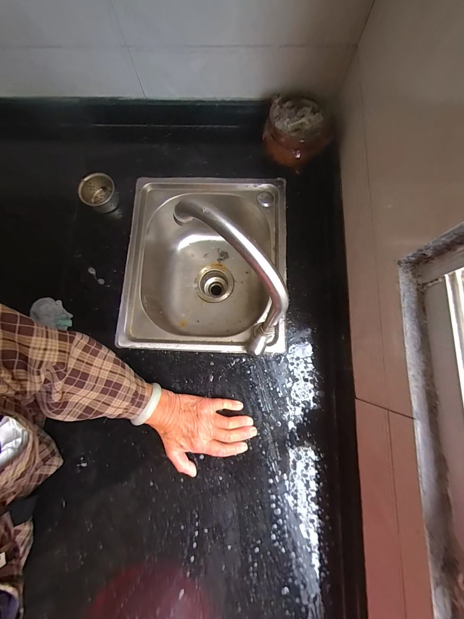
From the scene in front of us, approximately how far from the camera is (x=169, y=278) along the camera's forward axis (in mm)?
678

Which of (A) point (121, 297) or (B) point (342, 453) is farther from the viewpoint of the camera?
(A) point (121, 297)

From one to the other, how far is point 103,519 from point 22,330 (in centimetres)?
39.6

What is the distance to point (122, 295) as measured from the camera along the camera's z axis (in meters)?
0.502

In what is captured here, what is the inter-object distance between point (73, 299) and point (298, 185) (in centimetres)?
54.2

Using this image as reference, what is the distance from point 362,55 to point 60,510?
99.3 centimetres

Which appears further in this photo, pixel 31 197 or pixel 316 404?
pixel 31 197

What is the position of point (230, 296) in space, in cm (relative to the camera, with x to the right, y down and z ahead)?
(-0.5, -3.7, 68.4)

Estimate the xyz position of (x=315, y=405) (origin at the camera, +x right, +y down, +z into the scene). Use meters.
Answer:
(0.153, 0.174, 0.444)

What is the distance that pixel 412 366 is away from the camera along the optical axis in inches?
10.84

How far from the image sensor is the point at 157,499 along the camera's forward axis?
1.397ft

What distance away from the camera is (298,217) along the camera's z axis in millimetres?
524

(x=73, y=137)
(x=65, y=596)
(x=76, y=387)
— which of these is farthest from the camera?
(x=73, y=137)

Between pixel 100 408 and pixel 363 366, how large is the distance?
0.401 meters

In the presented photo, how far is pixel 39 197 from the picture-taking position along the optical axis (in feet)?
2.862

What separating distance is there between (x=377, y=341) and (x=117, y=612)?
61.3 centimetres

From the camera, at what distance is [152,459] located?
0.436m

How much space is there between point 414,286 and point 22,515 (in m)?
0.611

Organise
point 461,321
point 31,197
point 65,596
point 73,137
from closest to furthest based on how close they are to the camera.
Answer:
1. point 461,321
2. point 65,596
3. point 73,137
4. point 31,197

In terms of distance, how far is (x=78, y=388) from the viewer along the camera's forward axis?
306 millimetres

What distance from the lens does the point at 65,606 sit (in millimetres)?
402

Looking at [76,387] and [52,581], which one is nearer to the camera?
[76,387]

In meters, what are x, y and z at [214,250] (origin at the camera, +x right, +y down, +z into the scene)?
(-0.052, -0.172, 0.716)
